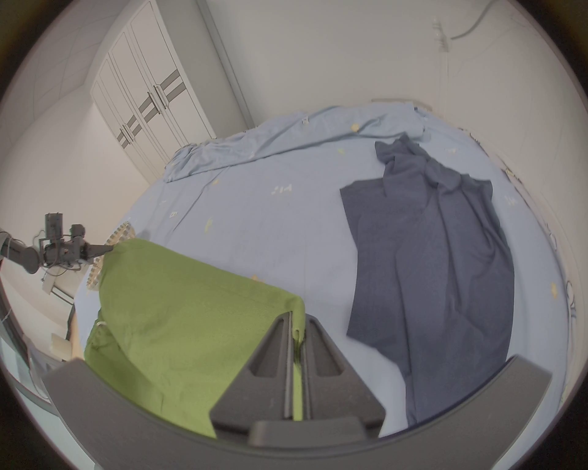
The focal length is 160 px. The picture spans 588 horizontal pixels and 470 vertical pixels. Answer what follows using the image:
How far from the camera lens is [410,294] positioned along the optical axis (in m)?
0.155

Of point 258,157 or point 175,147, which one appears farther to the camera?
point 175,147

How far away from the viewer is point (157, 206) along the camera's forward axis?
22.54 inches

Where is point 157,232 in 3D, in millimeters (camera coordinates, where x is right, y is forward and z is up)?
(-446, 420, 9)

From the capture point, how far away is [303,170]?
40.6 cm

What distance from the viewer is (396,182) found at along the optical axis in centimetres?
26.7

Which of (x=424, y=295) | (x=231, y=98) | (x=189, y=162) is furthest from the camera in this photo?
(x=231, y=98)

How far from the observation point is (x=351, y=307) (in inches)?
6.99

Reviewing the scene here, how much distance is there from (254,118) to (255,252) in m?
1.609

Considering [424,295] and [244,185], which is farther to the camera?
[244,185]

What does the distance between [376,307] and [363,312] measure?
0.62 inches

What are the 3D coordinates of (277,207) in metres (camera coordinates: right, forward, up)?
(-0.036, 0.332, 0.059)

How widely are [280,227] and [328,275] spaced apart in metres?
0.129

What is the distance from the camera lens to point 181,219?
41.8cm

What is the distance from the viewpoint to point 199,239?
0.336 metres

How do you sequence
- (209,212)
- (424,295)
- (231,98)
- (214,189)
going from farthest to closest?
(231,98) → (214,189) → (209,212) → (424,295)

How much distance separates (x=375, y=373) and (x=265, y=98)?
1.746 m

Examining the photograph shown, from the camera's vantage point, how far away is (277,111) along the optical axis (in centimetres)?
123.0

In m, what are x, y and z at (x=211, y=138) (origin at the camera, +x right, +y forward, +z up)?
(-0.666, 1.061, 0.772)

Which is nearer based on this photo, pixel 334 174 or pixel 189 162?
pixel 334 174

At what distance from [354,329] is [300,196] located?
267 mm

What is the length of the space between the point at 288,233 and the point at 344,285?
0.425 ft

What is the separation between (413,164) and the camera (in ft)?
0.880
